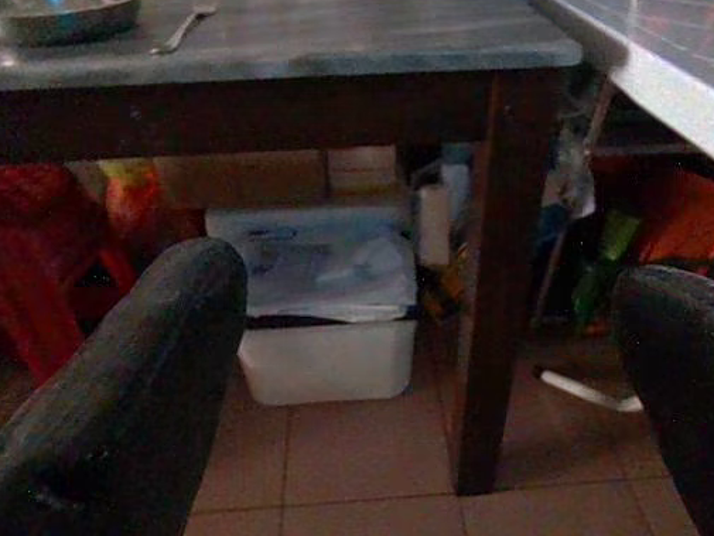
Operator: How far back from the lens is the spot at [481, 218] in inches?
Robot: 22.9
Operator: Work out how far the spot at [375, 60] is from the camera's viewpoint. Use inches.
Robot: 17.7
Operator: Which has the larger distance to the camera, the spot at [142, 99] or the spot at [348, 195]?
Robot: spot at [348, 195]
